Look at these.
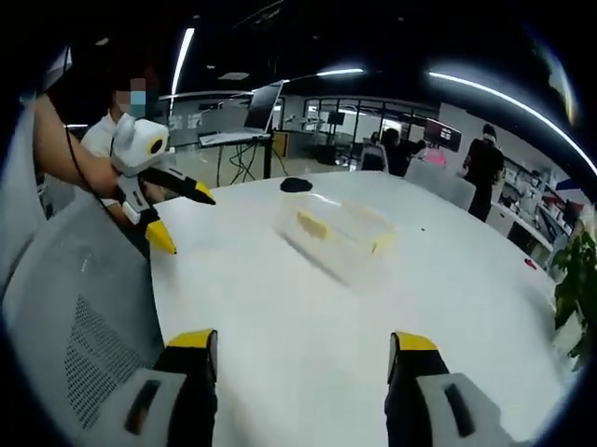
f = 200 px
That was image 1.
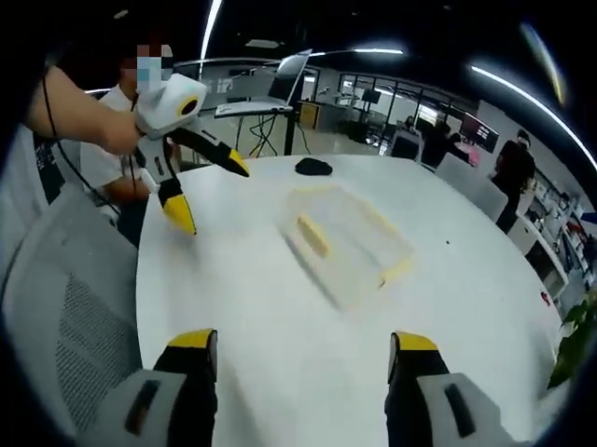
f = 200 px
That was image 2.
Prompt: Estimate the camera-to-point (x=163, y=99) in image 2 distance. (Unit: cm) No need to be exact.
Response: 13 cm

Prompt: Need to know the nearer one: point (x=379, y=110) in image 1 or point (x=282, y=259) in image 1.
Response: point (x=282, y=259) in image 1

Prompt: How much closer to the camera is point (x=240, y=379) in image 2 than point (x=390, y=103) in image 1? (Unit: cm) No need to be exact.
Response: 385 cm

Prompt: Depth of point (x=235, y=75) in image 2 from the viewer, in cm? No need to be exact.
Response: 363 cm

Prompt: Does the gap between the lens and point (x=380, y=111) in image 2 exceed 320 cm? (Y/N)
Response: Y

